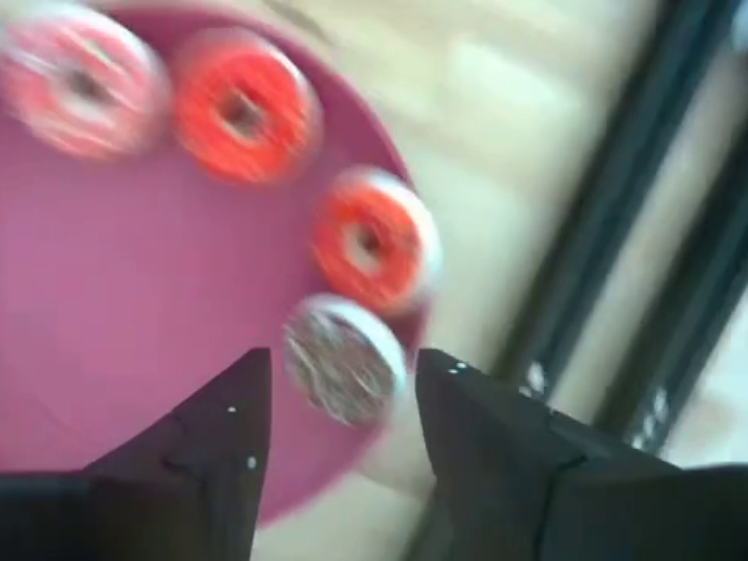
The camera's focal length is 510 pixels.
From the tips of the fingers, how far forward along the approach axis is the small donut at column 343, row 352? A rough figure will do. roughly 6 cm
How far laterally do the gripper fingers have to travel to be aligned with the orange donut at column 246, row 102? A rough figure will do. left 3 cm
End effector frame, image vertical: up or down toward the orange donut at column 246, row 102? up
